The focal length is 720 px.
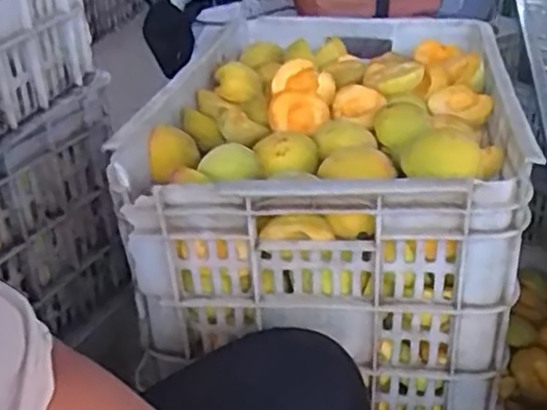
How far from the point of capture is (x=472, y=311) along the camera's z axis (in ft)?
1.949

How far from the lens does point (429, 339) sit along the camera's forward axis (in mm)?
624

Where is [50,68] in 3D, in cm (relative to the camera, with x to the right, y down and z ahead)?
(-20.7, -12.6, 69.1)

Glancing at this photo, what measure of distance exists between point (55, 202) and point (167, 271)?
22.5 cm

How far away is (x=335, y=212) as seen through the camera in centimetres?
57.0

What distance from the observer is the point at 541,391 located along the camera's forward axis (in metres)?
0.803

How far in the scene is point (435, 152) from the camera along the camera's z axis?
59.0 centimetres

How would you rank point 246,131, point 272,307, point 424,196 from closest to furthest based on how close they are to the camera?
point 424,196 → point 272,307 → point 246,131

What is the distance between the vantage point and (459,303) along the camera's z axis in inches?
23.53

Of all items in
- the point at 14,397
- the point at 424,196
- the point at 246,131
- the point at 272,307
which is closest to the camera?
the point at 14,397

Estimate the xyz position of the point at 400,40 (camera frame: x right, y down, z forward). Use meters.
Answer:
(0.177, -0.228, 0.991)

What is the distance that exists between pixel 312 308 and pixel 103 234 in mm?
346

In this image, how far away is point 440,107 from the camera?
75.1 centimetres

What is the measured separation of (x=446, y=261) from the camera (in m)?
0.588

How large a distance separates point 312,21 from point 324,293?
1.590 feet

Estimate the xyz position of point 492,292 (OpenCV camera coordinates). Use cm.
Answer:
(18.5, 7.4, 59.3)

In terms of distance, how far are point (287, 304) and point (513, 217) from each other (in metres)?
0.204

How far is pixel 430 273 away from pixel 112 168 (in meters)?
0.277

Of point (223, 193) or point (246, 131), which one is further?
point (246, 131)

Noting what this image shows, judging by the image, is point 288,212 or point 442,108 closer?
point 288,212

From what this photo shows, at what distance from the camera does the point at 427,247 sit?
0.580m

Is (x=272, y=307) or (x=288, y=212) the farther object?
(x=272, y=307)

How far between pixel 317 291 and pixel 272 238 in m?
0.072
